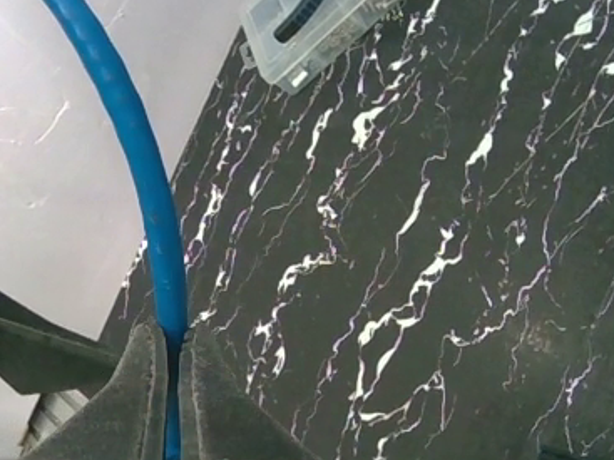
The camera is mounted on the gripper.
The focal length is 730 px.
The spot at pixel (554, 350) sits 0.476 m from the camera.
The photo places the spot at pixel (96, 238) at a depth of 0.831 m.
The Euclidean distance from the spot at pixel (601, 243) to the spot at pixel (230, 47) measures 0.550 m.
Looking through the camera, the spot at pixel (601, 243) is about 0.485 m away.
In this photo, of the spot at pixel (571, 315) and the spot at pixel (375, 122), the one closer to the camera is the spot at pixel (571, 315).
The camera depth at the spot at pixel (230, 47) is 0.899 m.
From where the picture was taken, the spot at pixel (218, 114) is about 0.825 m away.
